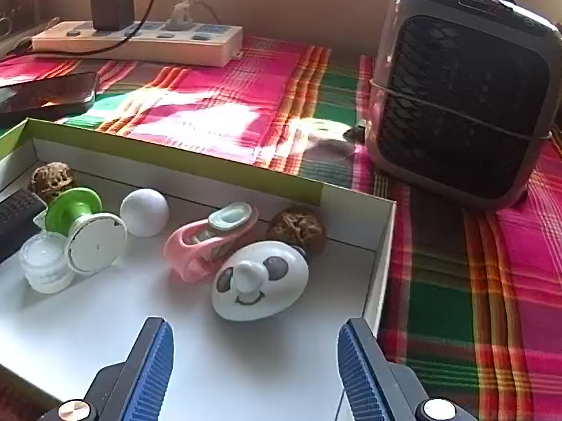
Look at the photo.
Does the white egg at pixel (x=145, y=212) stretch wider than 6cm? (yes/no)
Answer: no
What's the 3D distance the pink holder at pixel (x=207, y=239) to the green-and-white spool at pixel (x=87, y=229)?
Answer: 5.6cm
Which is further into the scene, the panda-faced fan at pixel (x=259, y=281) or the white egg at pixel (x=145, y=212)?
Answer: the white egg
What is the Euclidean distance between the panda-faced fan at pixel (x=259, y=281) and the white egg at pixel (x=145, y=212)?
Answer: 7.3cm
